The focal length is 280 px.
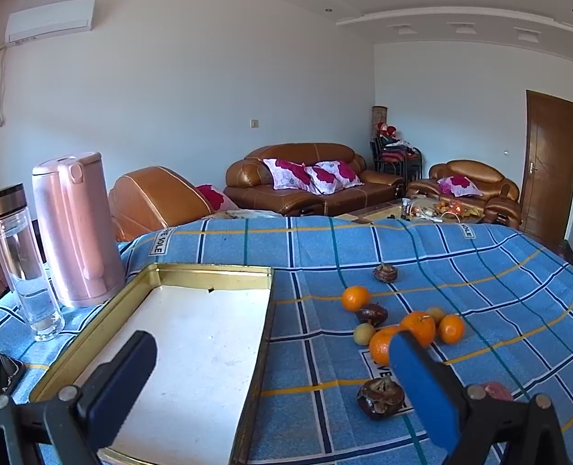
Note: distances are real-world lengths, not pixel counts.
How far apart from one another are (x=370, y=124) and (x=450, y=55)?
1.90 m

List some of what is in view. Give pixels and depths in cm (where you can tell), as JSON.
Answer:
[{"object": "clear bottle", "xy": [22, 261]}, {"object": "blue checked tablecloth", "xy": [485, 307], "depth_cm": 34.4}, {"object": "pink kettle", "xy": [74, 229]}, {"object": "gold metal tray", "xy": [263, 307]}]

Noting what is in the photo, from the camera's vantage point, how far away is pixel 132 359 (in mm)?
78

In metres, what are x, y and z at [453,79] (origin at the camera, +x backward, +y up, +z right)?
(-3.203, 2.369, 2.545)

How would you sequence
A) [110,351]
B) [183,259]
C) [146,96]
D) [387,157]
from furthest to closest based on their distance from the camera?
[387,157] > [146,96] > [183,259] > [110,351]

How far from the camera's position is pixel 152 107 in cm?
211.7

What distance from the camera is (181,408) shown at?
203 millimetres

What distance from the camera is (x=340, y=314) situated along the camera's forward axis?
1.150 ft

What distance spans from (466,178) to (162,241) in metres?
3.73

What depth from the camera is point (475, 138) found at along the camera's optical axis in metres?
3.23

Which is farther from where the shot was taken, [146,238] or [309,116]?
[309,116]

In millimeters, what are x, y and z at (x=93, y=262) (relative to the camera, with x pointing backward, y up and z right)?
(-301, -35, -251)

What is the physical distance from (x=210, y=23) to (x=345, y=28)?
7.661 ft

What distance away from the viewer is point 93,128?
1806 mm

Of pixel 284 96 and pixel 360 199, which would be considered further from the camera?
pixel 284 96

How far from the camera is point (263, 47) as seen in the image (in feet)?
8.78

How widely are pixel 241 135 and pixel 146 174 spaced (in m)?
1.66

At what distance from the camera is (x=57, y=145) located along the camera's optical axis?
1.62 m
